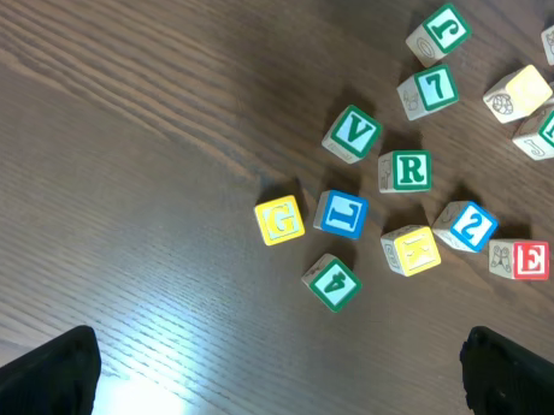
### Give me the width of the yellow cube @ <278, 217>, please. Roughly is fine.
approx. 0.03 m

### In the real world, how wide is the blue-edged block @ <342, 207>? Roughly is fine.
approx. 0.03 m

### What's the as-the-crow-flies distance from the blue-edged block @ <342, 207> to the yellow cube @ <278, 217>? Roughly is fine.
approx. 0.05 m

